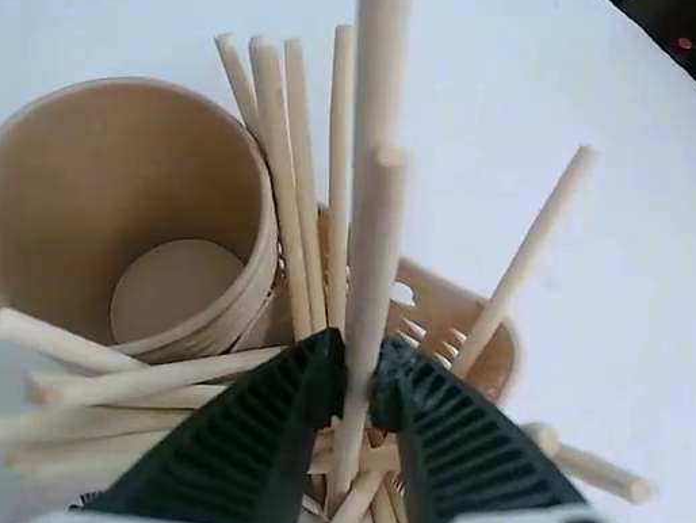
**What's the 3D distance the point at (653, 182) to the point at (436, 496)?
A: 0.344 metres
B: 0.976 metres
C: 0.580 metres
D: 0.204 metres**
A

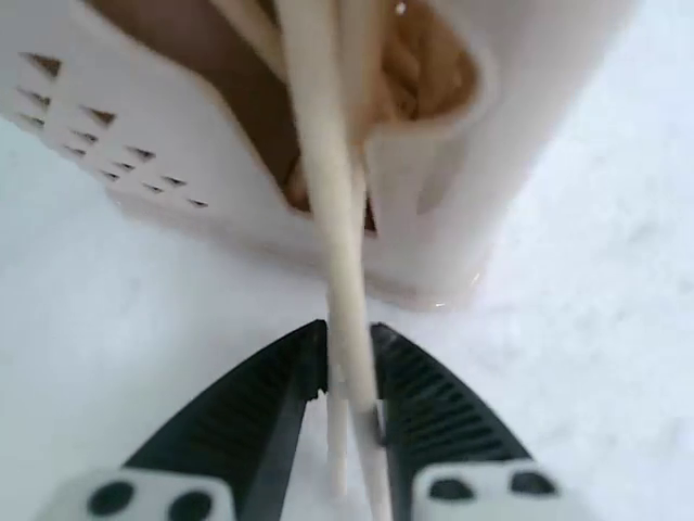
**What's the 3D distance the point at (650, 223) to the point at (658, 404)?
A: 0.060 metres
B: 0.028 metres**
A

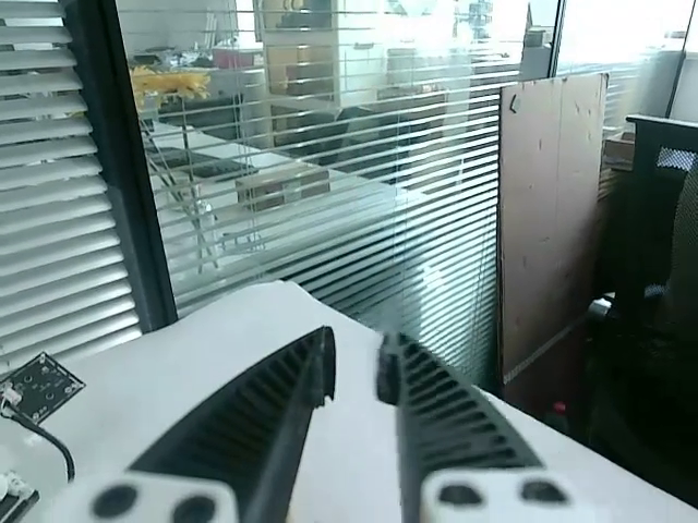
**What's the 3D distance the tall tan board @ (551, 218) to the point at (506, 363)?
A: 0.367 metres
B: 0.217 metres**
A

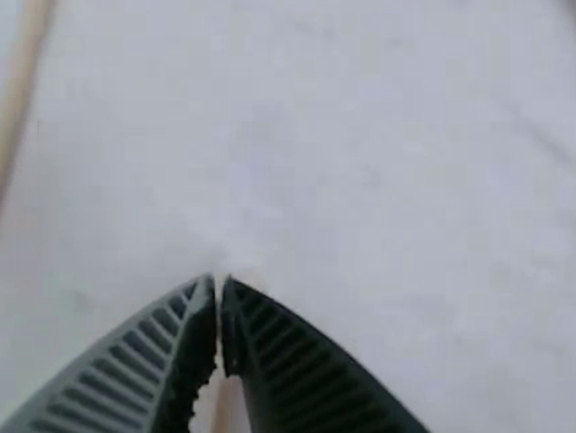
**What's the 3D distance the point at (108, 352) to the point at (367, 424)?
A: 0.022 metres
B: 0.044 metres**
B

